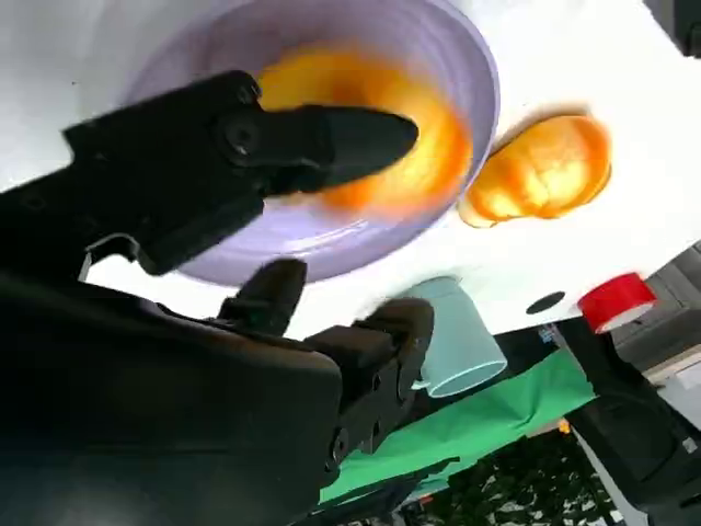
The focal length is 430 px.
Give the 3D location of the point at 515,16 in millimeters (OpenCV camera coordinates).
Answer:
(80, -122, 207)

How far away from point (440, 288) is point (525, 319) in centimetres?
27.8

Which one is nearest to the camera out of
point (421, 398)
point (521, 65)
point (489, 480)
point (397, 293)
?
point (521, 65)

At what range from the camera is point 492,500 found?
3.592 metres

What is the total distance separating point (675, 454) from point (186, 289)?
1.279 metres

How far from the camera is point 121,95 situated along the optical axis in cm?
17.4

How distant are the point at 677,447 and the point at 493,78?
1262mm

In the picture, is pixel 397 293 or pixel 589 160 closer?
pixel 589 160

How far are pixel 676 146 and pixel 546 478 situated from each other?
3.835 m

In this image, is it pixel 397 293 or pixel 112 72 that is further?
pixel 397 293

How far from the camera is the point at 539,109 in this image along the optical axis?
10.51 inches

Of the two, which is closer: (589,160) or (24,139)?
(24,139)

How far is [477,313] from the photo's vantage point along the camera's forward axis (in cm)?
41.4

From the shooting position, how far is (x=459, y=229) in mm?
358

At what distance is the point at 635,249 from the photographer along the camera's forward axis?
534 mm

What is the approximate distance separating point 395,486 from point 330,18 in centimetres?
111.1

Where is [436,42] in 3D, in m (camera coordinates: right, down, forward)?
(0.038, -0.100, 0.189)

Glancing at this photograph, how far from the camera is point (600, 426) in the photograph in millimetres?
1153

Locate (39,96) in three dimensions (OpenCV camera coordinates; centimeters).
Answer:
(-12.1, -6.6, 16.5)

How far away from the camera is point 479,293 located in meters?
0.487

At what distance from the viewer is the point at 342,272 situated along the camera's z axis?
0.303m

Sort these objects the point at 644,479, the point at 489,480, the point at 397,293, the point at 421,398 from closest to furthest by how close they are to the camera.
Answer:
the point at 397,293 → the point at 421,398 → the point at 644,479 → the point at 489,480

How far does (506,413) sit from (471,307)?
1.918 ft
